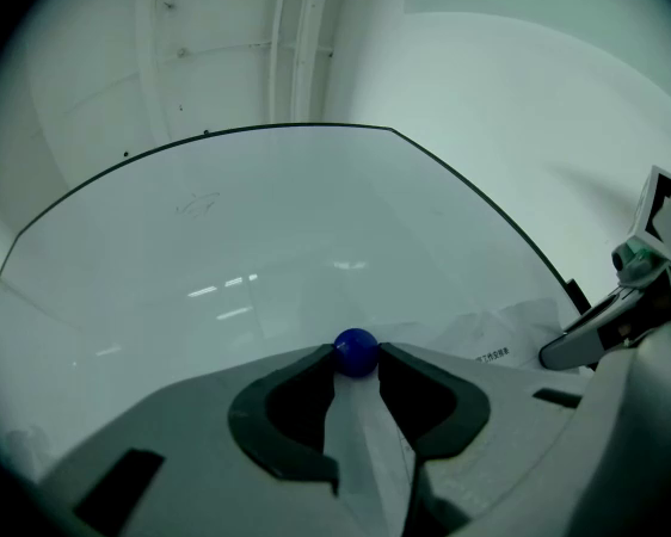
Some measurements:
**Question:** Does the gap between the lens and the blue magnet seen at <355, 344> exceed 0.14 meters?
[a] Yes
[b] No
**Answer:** b

